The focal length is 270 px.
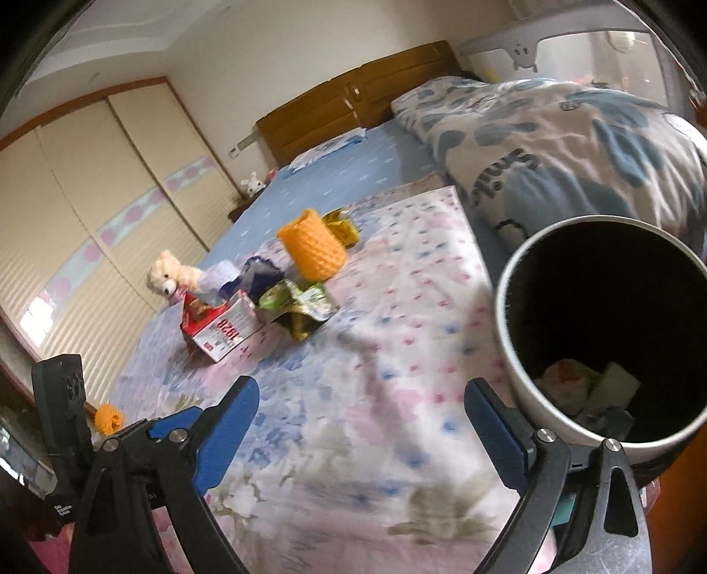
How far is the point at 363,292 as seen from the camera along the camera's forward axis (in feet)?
0.884

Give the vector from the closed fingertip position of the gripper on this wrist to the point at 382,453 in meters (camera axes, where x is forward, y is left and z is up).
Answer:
(0.015, -0.013, -0.053)

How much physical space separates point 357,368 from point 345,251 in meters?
0.184

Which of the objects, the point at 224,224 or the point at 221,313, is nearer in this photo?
the point at 221,313

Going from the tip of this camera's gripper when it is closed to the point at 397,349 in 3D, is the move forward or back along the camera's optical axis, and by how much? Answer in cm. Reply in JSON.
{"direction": "forward", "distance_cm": 6.8}

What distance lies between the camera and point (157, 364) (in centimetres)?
41.8

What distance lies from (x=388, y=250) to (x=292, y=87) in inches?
91.44

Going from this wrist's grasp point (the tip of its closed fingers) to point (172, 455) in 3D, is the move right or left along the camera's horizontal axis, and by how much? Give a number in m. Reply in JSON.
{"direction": "left", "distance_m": 0.055}

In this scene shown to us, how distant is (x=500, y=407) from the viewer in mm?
82

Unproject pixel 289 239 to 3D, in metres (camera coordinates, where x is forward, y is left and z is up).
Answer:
(0.289, 0.077, 0.070)

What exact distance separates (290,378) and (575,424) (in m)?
0.214

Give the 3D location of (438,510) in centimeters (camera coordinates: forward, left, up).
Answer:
(10.3, -4.0, -10.5)

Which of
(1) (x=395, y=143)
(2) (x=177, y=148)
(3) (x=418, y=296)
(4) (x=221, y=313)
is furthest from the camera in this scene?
(2) (x=177, y=148)

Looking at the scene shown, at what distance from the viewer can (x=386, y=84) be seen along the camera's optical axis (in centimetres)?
161.0

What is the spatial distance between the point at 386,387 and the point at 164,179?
234.0 centimetres

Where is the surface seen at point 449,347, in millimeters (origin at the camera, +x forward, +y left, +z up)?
(178, -62, -31)

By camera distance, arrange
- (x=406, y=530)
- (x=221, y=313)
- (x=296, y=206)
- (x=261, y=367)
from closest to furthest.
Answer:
(x=406, y=530)
(x=261, y=367)
(x=221, y=313)
(x=296, y=206)

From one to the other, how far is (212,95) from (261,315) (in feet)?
8.883

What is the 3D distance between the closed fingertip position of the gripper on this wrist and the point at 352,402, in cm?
6.3

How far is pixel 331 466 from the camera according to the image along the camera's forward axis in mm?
151

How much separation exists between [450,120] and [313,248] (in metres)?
0.680

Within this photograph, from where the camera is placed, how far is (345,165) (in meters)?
1.187

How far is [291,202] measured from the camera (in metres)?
1.123

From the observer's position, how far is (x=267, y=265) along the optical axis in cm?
35.7

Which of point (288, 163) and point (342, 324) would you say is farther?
point (288, 163)

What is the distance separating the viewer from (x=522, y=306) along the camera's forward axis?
191mm

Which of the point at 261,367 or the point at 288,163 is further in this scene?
the point at 288,163
